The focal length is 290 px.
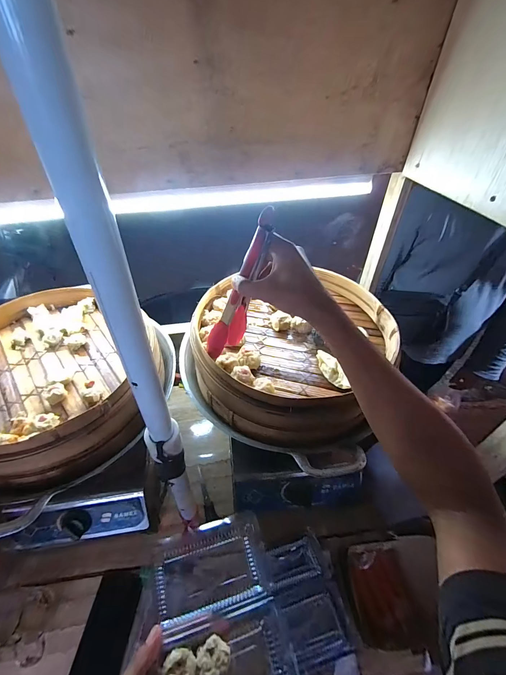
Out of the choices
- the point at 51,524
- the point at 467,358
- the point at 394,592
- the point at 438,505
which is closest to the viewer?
the point at 438,505

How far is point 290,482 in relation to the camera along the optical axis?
0.598 metres

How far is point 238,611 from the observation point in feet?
1.104

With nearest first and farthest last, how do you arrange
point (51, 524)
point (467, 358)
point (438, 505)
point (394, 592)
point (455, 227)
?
point (438, 505) → point (394, 592) → point (51, 524) → point (455, 227) → point (467, 358)

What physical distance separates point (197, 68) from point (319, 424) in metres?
0.599

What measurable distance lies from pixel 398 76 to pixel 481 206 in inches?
10.51

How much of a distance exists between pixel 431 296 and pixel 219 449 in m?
0.821

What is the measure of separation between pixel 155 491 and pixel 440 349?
1.069 meters

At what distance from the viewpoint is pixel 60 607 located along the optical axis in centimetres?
52.1

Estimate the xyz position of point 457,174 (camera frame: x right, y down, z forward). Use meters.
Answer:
(0.321, -0.257, 0.475)

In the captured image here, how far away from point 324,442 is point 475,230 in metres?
0.802

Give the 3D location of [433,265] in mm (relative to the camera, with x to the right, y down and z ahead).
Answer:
(598, -237, 994)

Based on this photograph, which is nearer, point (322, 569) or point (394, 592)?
point (394, 592)

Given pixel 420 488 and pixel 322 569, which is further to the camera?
pixel 322 569

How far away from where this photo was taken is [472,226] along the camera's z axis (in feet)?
2.827

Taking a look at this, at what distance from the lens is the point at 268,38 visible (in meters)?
0.445

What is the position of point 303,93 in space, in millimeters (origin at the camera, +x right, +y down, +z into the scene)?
(83, -414, 496)

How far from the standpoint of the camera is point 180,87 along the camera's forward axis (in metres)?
0.455

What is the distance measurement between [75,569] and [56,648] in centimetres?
11.3

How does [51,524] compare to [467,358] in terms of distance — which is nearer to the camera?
[51,524]

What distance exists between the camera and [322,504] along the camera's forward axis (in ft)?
1.981

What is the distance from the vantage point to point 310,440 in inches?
19.21

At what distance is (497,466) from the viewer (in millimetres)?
455
